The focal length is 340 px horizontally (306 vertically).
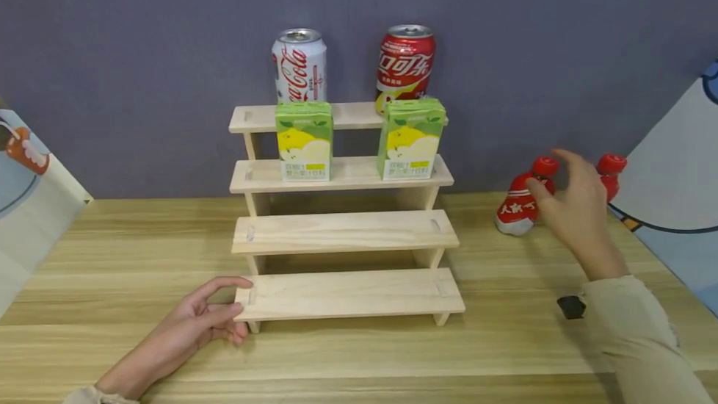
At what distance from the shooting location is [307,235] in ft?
1.471

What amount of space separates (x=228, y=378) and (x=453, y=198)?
512 mm

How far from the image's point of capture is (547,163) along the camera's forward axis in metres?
0.535

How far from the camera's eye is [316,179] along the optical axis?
442 mm

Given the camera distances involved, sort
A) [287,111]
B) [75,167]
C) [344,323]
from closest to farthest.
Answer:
[287,111]
[344,323]
[75,167]

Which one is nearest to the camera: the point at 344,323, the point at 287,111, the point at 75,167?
the point at 287,111

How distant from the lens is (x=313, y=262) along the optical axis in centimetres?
55.9

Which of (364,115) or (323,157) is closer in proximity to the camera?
(323,157)

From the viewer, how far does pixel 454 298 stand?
0.466 meters

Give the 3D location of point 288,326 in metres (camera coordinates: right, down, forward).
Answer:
(-0.096, 0.188, 0.466)

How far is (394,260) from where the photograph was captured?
1.895ft

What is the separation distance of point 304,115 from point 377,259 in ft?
1.011

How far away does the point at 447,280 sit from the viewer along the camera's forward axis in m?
0.482

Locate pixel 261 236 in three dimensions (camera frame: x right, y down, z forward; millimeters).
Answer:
(-128, 51, 444)

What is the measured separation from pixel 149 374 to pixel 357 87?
0.471 m

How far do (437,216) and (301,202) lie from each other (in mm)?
282

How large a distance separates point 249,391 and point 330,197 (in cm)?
39.6

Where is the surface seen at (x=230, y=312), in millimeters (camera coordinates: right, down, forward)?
(-159, 153, 414)

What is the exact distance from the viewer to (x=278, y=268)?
1.753 ft

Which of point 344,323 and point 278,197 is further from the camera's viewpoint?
point 278,197

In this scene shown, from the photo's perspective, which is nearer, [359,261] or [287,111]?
[287,111]

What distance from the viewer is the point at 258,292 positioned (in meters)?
0.446

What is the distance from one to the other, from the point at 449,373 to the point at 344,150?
0.386 m
